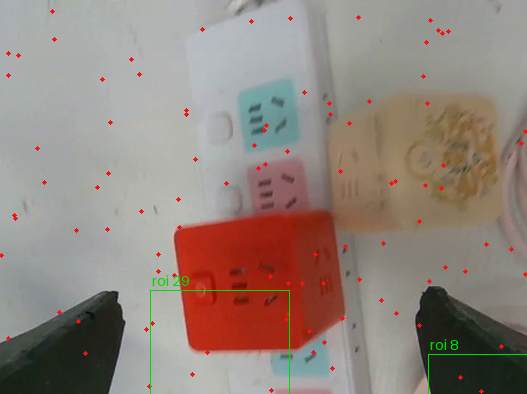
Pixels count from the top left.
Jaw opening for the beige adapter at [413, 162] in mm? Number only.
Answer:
75
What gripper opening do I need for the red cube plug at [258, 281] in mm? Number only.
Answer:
78
